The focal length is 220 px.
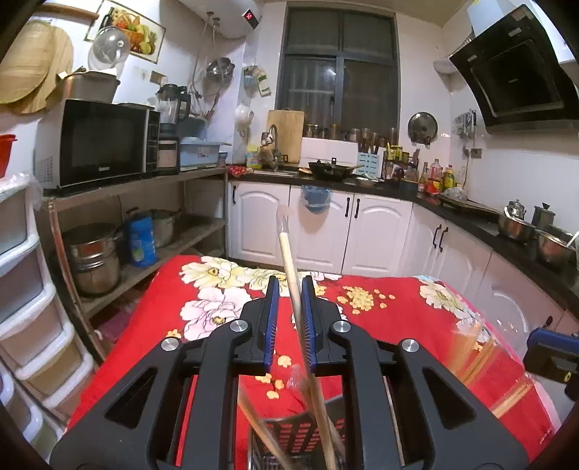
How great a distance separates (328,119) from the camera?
1.830 meters

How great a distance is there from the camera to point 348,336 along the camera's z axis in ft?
0.236

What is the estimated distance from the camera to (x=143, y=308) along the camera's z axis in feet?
1.149

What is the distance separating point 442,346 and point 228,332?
42.3 centimetres

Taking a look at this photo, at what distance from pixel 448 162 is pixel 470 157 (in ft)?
1.076

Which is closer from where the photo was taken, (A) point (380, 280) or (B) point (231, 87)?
(A) point (380, 280)

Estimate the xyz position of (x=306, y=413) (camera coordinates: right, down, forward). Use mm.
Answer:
(12, 129, 119)

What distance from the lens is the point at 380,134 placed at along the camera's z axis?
1737 millimetres

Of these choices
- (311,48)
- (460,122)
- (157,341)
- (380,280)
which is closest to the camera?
(157,341)

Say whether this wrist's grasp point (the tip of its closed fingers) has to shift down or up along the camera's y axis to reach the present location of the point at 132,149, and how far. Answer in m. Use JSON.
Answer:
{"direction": "up", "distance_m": 0.329}

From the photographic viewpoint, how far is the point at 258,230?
152.1 cm

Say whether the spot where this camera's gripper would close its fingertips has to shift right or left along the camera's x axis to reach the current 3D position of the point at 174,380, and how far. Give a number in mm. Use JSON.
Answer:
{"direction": "left", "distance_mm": 35}

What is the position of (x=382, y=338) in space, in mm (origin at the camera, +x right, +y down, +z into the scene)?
(165, 191, 339)

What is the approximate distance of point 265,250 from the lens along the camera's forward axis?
5.122 feet

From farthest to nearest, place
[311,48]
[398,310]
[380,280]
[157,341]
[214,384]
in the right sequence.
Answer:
[311,48]
[380,280]
[398,310]
[157,341]
[214,384]

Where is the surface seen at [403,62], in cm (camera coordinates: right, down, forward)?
(106.7, -157.1, 142.5)

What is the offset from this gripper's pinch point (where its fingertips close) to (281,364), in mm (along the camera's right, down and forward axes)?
(-11, 165, 158)

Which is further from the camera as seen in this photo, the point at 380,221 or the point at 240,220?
the point at 240,220

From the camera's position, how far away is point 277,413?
210 millimetres

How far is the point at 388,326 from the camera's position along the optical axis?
0.369 meters

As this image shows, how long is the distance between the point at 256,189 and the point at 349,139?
3.187 feet

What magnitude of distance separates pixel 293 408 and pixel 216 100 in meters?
1.872

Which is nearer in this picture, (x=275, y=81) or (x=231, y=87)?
(x=231, y=87)

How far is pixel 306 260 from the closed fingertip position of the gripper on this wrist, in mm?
1426

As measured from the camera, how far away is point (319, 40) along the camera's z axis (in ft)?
5.267

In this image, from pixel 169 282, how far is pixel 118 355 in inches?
8.26

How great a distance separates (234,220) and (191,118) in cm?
75.6
